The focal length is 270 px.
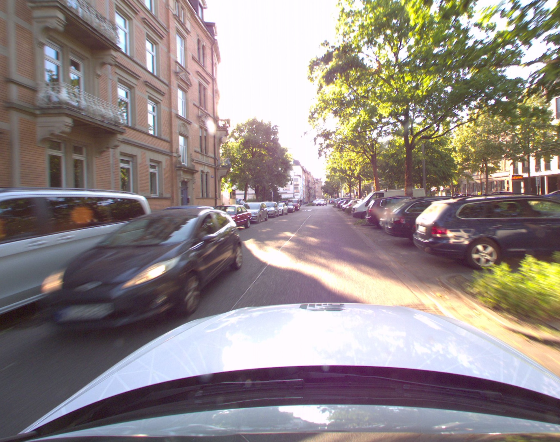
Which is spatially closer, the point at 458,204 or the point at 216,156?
the point at 458,204

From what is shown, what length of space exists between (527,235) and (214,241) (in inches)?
237

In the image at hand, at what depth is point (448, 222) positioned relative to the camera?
5262 mm

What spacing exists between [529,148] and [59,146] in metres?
46.7

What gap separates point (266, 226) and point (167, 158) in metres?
7.72

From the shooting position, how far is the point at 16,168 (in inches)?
395

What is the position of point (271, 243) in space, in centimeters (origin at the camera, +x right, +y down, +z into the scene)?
(-25, 79, 1008)

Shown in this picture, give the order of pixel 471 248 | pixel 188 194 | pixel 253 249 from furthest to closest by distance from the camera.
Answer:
1. pixel 188 194
2. pixel 253 249
3. pixel 471 248

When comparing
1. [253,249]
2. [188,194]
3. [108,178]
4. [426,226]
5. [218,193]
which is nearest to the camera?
[426,226]

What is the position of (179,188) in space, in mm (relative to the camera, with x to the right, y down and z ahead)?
(-6554, -2180, 19391)

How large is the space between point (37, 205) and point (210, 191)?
20.5 meters

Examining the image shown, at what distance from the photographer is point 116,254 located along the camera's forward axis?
4.34 metres

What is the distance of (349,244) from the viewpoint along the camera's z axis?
30.4 ft

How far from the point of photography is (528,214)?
4907 millimetres

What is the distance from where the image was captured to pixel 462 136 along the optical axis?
3463 centimetres

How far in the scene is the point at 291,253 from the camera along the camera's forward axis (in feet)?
26.2

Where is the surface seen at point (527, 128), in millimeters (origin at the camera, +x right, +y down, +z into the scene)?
(31783, -11638, 30343)

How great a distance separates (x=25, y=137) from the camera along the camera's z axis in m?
10.2

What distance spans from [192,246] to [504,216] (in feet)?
19.5

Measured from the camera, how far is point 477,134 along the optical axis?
3480 cm

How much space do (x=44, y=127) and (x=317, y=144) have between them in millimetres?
20996

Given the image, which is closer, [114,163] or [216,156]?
[114,163]

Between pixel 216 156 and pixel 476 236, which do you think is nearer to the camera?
pixel 476 236
